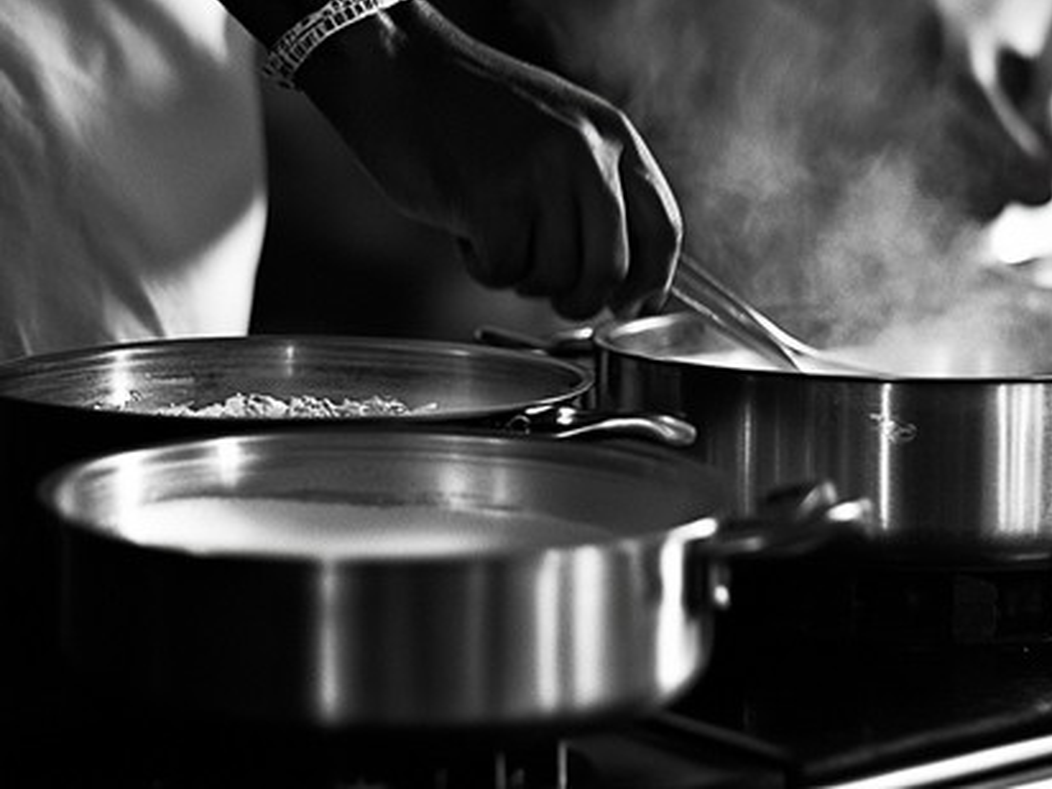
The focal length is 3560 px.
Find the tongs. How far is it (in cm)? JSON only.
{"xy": [749, 323], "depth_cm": 143.7}
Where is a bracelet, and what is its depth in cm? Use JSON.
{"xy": [338, 19], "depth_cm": 137.9}
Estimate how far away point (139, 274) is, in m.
1.685
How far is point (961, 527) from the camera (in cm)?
128.9
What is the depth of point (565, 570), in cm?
105.6
